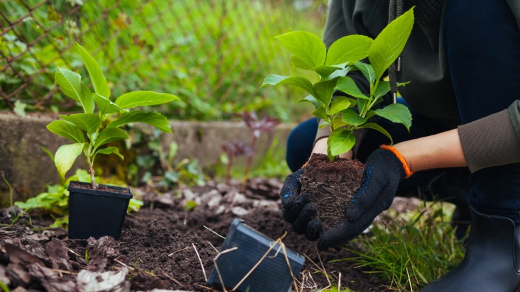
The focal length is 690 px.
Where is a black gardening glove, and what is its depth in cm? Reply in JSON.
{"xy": [369, 197], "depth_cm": 103.7}
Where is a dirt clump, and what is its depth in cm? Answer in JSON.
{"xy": [331, 185], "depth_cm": 106.4}
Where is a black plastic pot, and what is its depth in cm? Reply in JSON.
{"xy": [97, 211], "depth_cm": 107.8}
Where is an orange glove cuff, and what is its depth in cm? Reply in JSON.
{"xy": [401, 159], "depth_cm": 108.2}
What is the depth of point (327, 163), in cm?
108.1
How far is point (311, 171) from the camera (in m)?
1.080
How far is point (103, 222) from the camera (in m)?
1.083
